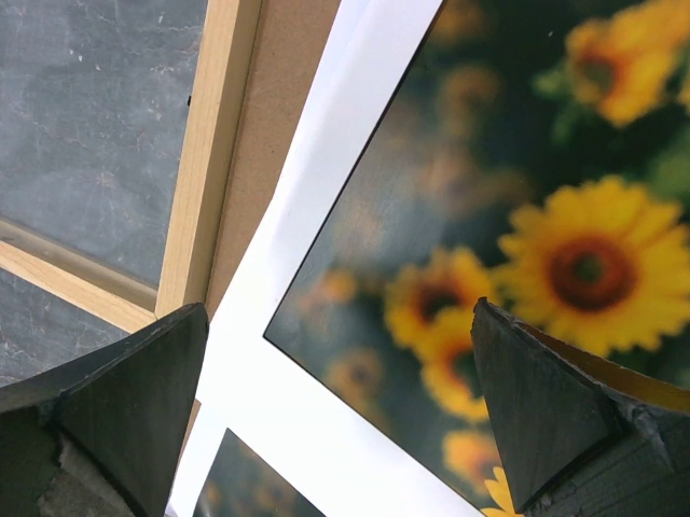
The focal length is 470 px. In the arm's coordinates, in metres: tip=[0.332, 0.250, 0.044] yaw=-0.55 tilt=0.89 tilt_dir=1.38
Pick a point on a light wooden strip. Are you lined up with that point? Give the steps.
Light wooden strip: pixel (203, 156)
Spot straight below the gripper: (372, 297)
Gap right in the image: about -0.068 m
Gap up in the image: about 0.056 m
Image right, in the arm's axes = (cos(yaw), sin(yaw)) = (cos(-0.55), sin(-0.55)) = (0.853, -0.523)
Image up, in the arm's axes = (-sin(yaw), cos(yaw)) = (0.523, 0.853)
Move = gap right * image right + gap up * image up = -0.068 * (0.853, -0.523) + 0.056 * (0.523, 0.853) = (-0.029, 0.083) m
Target = tip + move = (0.332, 0.250) + (-0.029, 0.083) = (0.303, 0.333) m
Distance to move = sqrt((-0.029)^2 + 0.083^2) = 0.088 m
Lined up (within 0.02 m)? 0.088 >= 0.02, so no
